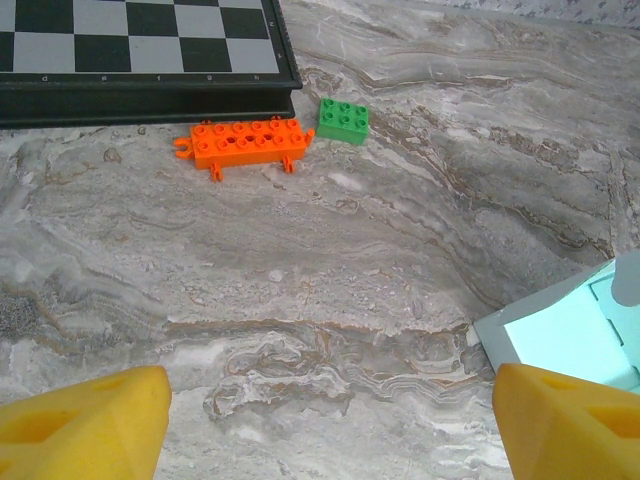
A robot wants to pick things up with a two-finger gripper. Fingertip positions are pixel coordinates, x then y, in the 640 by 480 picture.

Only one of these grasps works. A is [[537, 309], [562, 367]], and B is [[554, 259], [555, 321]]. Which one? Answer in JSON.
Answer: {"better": "B", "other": "finger_hits_object"}

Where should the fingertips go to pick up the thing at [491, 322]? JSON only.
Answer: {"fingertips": [[547, 263], [573, 317]]}

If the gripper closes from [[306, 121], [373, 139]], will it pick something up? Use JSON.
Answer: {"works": true}

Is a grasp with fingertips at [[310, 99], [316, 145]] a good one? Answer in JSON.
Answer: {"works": false, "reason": "blocked"}

